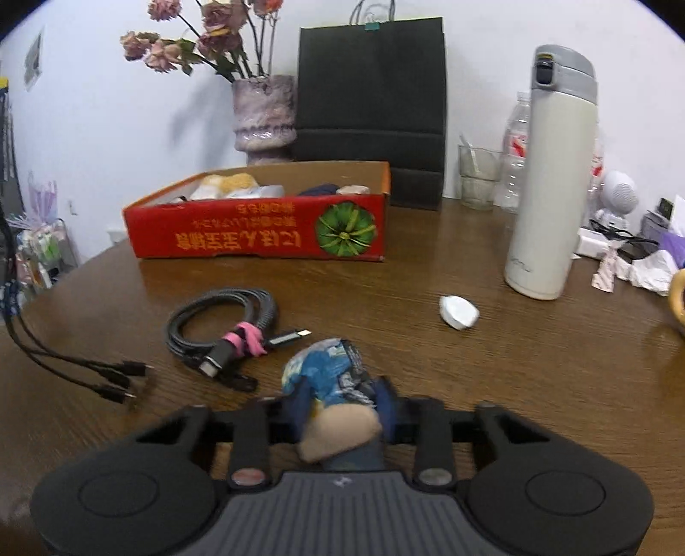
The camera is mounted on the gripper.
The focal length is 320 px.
### If paint floods the photo upward from the bottom, does the tall white flask stay clear of it longer than the white cap @ (459,312)?
[A] no
[B] yes
B

### Reading the photo row by row from the bottom, which of the tall white flask or the white cap @ (459,312) would you reach first?
[A] the white cap
[B] the tall white flask
A

